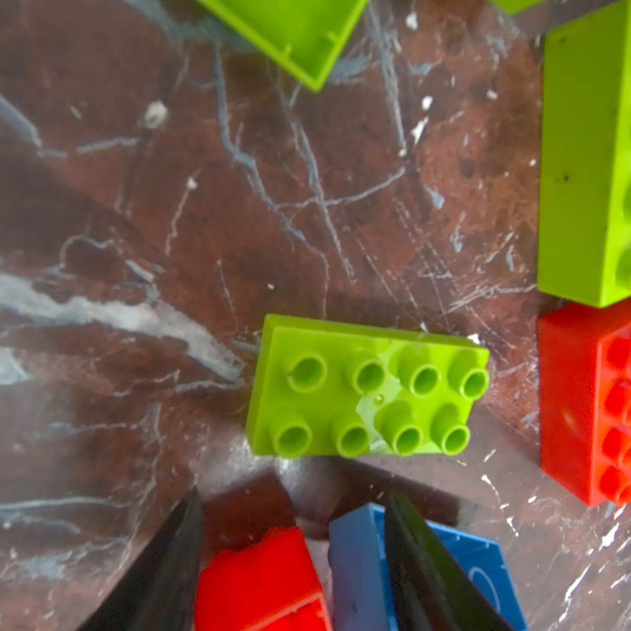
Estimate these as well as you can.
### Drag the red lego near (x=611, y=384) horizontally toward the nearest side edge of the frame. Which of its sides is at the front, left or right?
Right

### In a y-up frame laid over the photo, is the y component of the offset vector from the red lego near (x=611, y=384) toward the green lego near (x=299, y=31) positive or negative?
Positive

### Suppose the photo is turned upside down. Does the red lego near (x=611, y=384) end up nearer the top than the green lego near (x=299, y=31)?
Yes

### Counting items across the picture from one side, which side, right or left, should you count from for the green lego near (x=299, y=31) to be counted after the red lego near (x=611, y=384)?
Right

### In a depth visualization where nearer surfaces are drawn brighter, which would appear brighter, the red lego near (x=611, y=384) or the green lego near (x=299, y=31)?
The green lego

